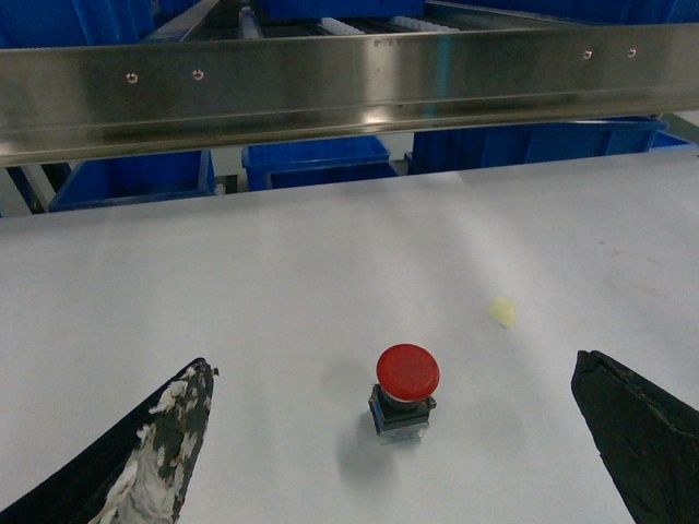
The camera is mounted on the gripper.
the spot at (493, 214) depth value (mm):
512
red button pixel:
(406, 390)
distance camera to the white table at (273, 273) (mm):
427
